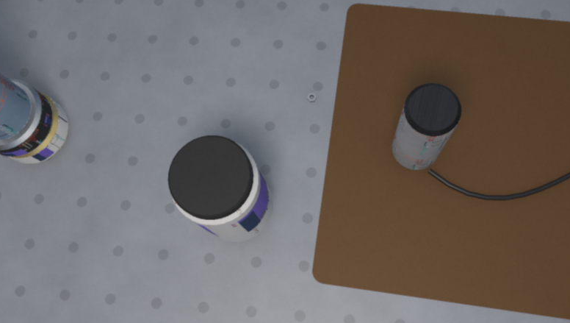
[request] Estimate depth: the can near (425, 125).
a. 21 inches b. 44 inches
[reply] a. 21 inches
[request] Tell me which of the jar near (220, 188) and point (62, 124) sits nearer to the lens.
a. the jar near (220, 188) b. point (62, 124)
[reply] a. the jar near (220, 188)
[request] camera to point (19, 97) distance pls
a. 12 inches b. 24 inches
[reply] b. 24 inches
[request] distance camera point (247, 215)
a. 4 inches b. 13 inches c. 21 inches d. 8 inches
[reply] c. 21 inches
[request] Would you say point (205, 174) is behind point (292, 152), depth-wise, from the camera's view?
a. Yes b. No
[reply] b. No
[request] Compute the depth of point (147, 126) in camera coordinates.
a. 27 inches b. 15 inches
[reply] a. 27 inches
